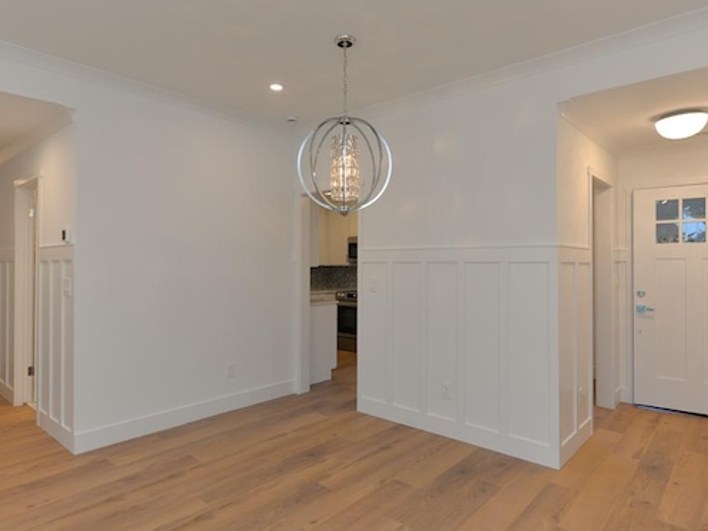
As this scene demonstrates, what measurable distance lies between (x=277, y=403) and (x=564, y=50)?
3.69m

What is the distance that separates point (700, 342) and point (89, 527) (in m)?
4.85

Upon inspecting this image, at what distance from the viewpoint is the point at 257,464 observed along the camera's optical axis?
3.12 meters

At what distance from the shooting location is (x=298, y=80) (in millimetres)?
3485

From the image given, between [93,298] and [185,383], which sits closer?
[93,298]

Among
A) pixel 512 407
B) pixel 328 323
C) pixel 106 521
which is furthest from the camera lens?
pixel 328 323

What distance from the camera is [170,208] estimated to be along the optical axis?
380 centimetres

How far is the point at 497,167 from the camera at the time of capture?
11.4 ft

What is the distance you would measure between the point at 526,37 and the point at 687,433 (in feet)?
10.7

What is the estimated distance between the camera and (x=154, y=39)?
9.27ft

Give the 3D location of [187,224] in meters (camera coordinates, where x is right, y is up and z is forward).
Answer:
(-1.41, 0.35, 3.92)

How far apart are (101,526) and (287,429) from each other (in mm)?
1637

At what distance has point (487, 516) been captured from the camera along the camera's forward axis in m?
2.56

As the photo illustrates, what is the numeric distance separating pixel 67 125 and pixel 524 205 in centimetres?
334

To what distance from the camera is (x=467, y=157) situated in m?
3.62

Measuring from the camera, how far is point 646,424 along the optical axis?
159 inches

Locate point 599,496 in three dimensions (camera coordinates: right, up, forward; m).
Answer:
(1.43, -1.35, 2.80)

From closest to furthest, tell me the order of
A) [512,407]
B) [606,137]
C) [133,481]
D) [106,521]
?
[106,521], [133,481], [512,407], [606,137]

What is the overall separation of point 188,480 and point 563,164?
324 cm

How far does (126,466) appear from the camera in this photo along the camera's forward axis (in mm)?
3056

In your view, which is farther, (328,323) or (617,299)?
(328,323)

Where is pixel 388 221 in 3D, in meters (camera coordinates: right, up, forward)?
(0.29, 0.38, 4.11)

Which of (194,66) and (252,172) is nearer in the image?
(194,66)
